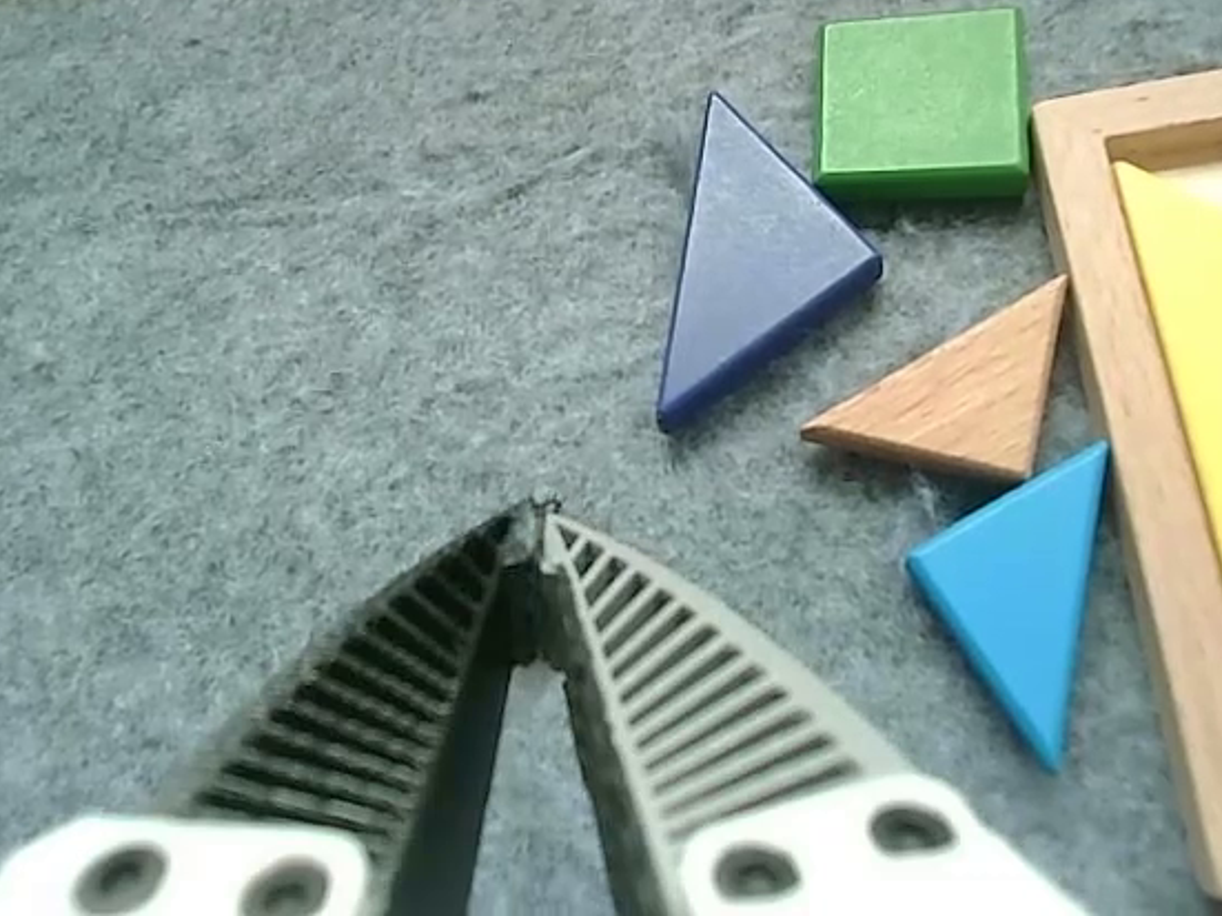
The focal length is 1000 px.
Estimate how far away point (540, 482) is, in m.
0.17
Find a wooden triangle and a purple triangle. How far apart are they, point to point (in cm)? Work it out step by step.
Wooden triangle: pixel (963, 400), depth ~ 15.2 cm
Purple triangle: pixel (757, 265), depth ~ 16.9 cm
Gap across the image ~ 3.6 cm
Depth gap = 16.9 - 15.2 = 1.7 cm
Distance = sqrt(gap across the image**2 + depth gap**2) = sqrt(3.6**2 + 1.7**2) = 4.0 cm
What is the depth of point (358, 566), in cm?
17.8
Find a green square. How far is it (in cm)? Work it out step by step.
Location: (923, 100)
Opposite edges: (815, 109), (1028, 104)
Apparent size = sqrt((1028 - 815)**2 + (109 - 104)**2) = 213 px
Real size ~ 3.4 cm
Depth = focal length * real size / apparent size = 1000 * 3.4 / 213 = 16.0 cm
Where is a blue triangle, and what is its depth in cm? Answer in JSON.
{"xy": [1019, 586], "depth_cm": 14.1}
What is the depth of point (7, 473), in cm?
20.7
